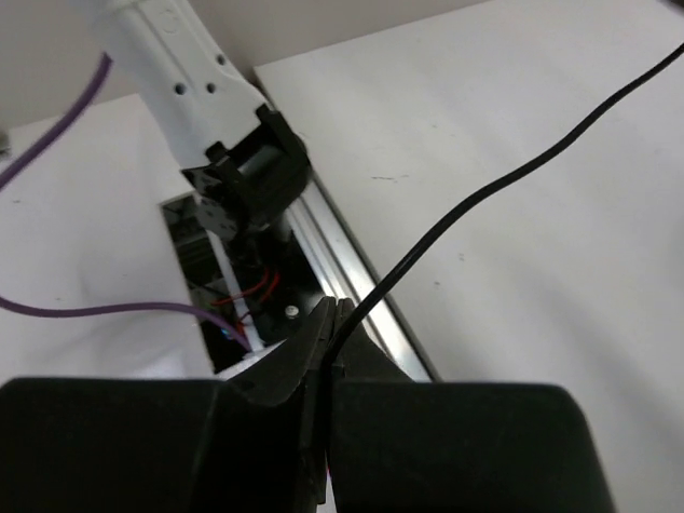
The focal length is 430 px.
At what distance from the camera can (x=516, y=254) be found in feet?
1.370

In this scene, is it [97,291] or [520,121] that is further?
[520,121]

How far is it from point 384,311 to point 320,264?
0.258ft

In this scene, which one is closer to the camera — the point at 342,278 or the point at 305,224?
the point at 342,278

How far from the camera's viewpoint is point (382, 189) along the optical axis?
46.6 cm

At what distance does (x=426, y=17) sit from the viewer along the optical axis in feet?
2.130

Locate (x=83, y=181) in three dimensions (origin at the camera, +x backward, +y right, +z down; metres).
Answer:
(-0.475, -0.288, -0.083)

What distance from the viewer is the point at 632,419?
1.090ft

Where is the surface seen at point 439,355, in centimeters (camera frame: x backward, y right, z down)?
(-36.5, 8.5, 8.6)

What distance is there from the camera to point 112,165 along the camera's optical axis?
48.8 centimetres

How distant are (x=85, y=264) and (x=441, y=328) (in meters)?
0.349

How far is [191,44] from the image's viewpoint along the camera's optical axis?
10.16 inches

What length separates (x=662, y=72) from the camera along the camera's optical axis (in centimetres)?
56.7

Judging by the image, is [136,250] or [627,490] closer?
[627,490]

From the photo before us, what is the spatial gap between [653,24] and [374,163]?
0.529 metres

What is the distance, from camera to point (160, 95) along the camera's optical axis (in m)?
0.265

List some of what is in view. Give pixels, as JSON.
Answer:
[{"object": "cable", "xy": [480, 196]}]

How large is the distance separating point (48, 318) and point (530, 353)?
0.434 m
